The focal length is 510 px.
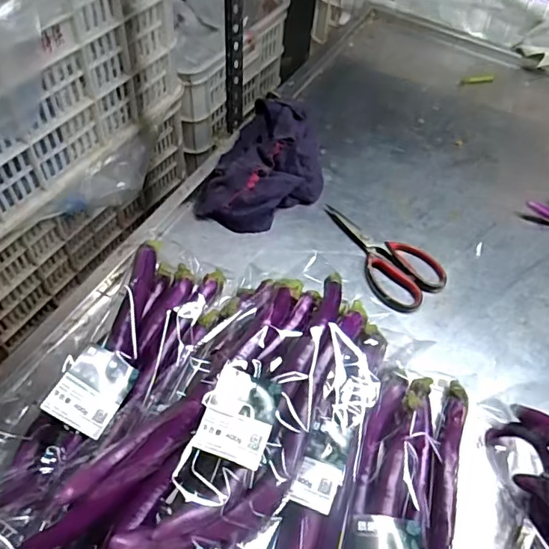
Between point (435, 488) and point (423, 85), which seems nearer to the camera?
point (435, 488)

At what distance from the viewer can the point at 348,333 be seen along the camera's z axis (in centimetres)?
53.5

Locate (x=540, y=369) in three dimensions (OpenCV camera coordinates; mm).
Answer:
(316, 113, 604)

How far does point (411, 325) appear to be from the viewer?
629 mm

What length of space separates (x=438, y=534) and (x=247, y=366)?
23.5cm

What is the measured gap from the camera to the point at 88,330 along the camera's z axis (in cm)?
58.9

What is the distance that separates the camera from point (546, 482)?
47.0cm

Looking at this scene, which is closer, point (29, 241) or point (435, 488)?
point (435, 488)

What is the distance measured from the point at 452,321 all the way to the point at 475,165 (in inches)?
12.00

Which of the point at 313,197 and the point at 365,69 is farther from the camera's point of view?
the point at 365,69

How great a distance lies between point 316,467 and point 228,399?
10.4cm

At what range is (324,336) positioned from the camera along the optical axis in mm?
510

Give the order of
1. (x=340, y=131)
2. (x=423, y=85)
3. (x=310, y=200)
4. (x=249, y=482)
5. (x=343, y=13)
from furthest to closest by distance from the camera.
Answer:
(x=343, y=13) > (x=423, y=85) > (x=340, y=131) > (x=310, y=200) > (x=249, y=482)

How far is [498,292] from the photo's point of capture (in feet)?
2.181

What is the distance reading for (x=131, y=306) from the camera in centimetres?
55.5

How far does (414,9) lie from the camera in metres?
1.032

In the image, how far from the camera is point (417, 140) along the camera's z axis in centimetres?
84.2

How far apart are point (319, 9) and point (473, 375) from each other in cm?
93.7

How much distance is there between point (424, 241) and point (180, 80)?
2.018 feet

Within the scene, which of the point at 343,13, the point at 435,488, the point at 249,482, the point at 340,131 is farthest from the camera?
the point at 343,13

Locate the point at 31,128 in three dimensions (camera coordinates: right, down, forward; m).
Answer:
(-0.359, -0.215, 0.748)

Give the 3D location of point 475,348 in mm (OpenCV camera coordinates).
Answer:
(243, 90, 615)

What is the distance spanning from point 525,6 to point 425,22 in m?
0.191
